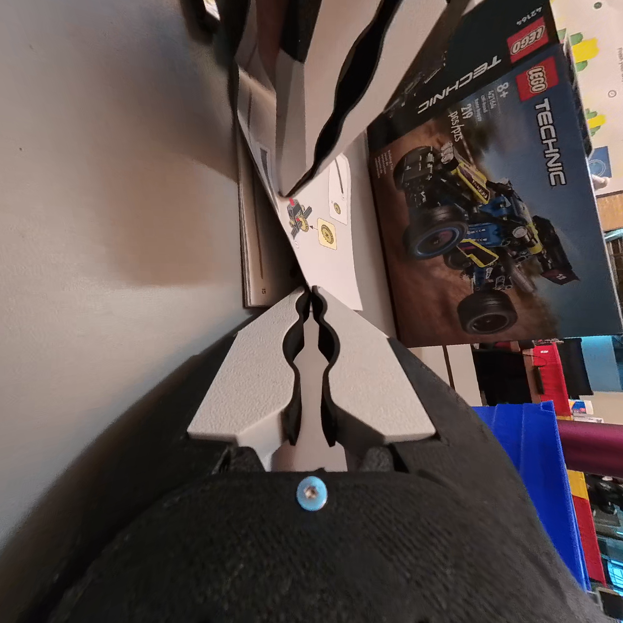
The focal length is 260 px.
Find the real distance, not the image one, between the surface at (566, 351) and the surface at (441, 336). Roughly 100.0 in.
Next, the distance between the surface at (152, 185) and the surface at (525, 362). Roughly 66.4 in.
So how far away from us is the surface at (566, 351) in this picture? Roughly 77.9 in.
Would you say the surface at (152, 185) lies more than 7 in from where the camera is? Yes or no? No.
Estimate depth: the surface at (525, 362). Roughly 51.6 in.
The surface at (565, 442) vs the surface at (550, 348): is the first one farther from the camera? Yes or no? No.
